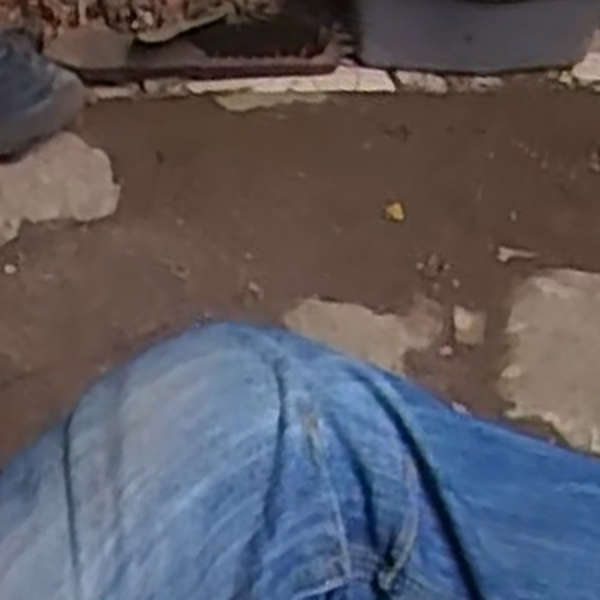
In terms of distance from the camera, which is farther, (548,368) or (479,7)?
(479,7)

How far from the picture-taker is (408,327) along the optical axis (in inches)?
32.86

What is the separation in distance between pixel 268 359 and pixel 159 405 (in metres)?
0.055

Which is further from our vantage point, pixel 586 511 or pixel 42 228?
pixel 42 228

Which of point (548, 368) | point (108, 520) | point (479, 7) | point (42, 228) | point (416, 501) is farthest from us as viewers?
point (479, 7)

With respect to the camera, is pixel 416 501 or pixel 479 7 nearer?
pixel 416 501

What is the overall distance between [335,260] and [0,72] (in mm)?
293

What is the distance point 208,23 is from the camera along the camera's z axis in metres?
1.026

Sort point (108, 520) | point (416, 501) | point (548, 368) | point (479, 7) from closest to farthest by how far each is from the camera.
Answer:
1. point (108, 520)
2. point (416, 501)
3. point (548, 368)
4. point (479, 7)

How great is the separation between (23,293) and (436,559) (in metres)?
0.457

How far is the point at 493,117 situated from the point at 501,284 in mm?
192

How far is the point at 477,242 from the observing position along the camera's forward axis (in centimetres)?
90.1

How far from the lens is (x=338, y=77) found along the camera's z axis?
3.419 ft

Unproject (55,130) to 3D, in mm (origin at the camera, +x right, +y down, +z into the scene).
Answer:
(-187, -130, 922)

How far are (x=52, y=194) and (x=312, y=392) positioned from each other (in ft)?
1.577

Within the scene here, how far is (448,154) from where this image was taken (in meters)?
0.973

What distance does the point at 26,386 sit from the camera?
80.2cm

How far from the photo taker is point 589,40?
1.019 meters

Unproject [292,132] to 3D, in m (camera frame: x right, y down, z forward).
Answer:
(-0.007, -0.140, 1.004)

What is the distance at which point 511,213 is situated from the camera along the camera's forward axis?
36.15 inches

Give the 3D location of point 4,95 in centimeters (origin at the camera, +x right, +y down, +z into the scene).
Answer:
(-22.4, -15.5, 91.3)

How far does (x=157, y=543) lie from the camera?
1.403 feet

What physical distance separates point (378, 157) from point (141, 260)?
0.228m
